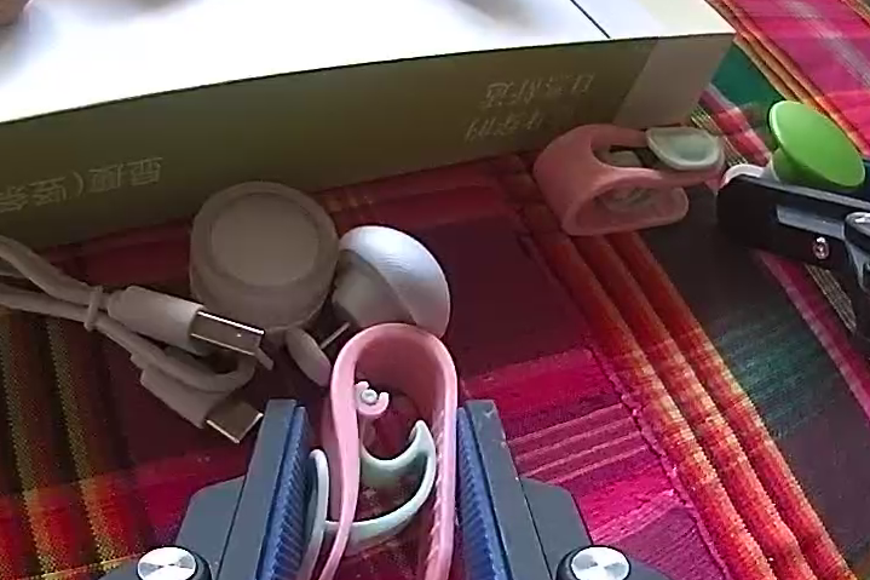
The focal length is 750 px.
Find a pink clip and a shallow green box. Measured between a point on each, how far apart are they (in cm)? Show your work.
Pink clip: pixel (595, 195), depth ≈ 16.2 cm
Shallow green box: pixel (361, 86), depth ≈ 14.3 cm
Offset across the image ≈ 5.6 cm
Depth offset = 16.2 − 14.3 = 1.9 cm
Distance = √(offset across the image² + depth offset²) = √(5.6² + 1.9²) = 5.9 cm
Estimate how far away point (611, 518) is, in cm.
12.9
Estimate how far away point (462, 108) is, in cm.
16.2
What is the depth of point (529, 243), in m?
0.17
